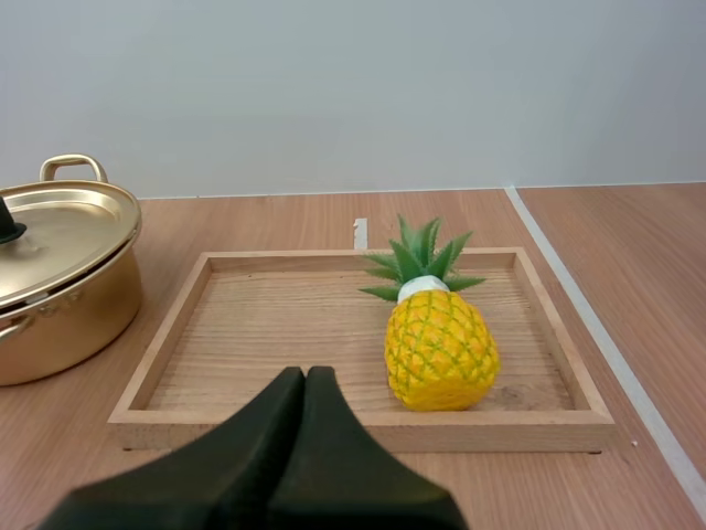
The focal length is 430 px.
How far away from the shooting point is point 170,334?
28.0cm

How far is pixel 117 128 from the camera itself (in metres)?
0.438

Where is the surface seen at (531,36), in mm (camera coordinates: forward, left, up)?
(375, -155, 206)

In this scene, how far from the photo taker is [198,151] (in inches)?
17.80

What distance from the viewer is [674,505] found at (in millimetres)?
202

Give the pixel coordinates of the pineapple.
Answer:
(440,351)

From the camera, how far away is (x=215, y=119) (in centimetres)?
43.0

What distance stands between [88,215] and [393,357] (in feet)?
0.825

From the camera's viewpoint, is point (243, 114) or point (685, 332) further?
point (243, 114)

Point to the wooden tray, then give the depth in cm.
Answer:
[441,433], 21.8 cm

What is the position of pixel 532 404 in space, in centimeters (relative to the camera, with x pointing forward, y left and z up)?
(23.9, -9.9, -7.6)

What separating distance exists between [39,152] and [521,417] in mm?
529

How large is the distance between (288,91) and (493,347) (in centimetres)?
31.7

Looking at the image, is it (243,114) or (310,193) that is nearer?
(243,114)

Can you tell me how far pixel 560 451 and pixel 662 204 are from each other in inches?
12.99

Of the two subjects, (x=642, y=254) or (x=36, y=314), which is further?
(x=642, y=254)

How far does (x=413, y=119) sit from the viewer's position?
427 millimetres

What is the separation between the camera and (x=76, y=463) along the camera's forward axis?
0.232 meters

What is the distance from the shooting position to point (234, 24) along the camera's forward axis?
1.226ft
